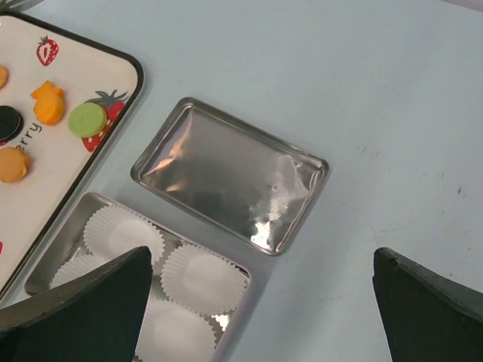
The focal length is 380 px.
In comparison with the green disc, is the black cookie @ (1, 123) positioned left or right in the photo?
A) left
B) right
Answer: A
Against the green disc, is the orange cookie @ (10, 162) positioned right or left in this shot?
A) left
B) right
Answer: A
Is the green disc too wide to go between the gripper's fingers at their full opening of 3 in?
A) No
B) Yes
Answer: A
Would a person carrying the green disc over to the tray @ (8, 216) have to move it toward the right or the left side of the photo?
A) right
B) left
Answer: B
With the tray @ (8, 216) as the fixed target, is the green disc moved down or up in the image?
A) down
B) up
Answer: A
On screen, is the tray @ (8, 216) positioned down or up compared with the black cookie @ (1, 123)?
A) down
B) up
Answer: A
